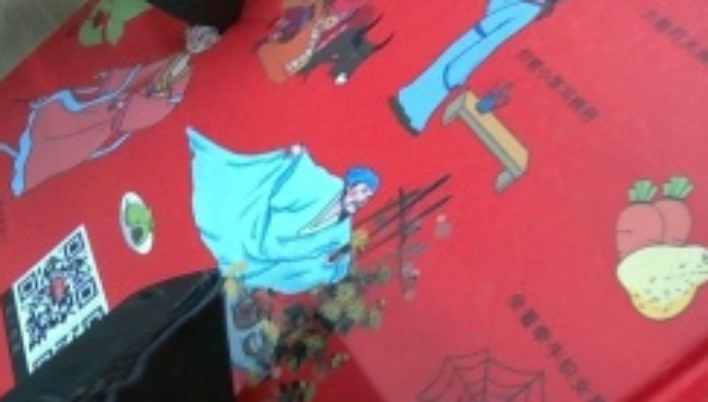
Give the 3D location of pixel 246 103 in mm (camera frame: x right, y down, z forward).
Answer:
(-19, -17, 120)

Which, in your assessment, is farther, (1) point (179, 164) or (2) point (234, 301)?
(1) point (179, 164)

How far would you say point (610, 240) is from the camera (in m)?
0.072

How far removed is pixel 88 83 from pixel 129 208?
4.9 cm

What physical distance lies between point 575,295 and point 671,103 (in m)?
0.028

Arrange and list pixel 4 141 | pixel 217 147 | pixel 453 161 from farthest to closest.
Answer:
pixel 4 141
pixel 217 147
pixel 453 161

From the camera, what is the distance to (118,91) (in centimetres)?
15.0

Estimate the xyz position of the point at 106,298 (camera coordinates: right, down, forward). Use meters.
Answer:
(-0.041, 0.017, 0.114)

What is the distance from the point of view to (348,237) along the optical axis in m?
0.092

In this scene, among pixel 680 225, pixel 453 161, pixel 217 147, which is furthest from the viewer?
pixel 217 147

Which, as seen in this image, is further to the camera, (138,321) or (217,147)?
(217,147)

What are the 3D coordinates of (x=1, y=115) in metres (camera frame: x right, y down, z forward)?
(-0.088, -0.021, 0.178)

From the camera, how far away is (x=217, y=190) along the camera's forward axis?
4.36 inches

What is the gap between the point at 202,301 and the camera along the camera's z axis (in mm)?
82

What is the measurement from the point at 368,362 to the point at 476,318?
0.051ft

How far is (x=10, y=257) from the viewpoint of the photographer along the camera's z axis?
0.141 m

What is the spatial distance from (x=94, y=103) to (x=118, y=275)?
53 mm

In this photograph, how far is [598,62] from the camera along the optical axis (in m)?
0.085

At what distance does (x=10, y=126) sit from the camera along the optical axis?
171mm

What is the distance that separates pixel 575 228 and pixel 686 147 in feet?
0.055

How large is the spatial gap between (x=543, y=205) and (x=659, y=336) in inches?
0.88

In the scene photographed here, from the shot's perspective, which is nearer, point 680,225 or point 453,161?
point 680,225

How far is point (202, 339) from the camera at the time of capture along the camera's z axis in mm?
80
